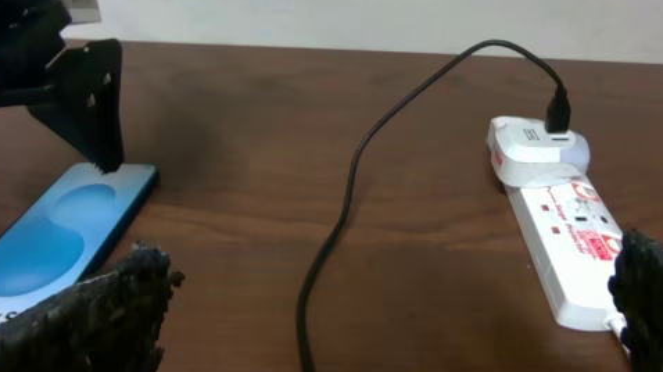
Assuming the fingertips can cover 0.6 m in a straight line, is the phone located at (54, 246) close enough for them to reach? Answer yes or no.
Yes.

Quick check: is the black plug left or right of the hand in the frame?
right

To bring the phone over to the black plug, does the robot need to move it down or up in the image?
up

